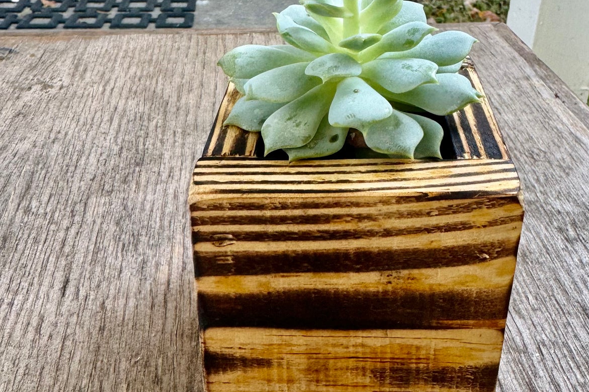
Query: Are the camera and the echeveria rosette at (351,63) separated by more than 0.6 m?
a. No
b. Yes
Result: a
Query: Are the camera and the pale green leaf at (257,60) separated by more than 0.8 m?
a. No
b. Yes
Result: a
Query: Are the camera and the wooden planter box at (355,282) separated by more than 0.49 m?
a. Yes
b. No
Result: b
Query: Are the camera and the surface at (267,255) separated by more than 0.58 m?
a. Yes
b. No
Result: b
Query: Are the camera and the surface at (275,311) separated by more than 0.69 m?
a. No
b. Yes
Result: a
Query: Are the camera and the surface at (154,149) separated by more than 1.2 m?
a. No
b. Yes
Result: a
